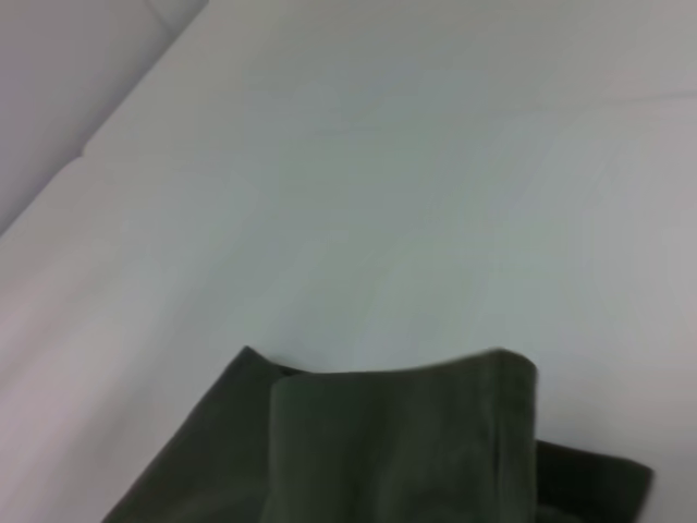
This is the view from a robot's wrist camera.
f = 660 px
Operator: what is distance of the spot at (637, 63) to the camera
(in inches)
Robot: ~15.9 in
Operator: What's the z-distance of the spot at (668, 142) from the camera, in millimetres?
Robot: ~350 mm
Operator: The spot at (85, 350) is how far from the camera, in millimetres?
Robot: ~500 mm
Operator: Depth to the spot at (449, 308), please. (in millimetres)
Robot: ~347 mm
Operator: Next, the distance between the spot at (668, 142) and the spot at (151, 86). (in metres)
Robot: ~0.654 m
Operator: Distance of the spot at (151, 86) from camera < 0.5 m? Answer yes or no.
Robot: no
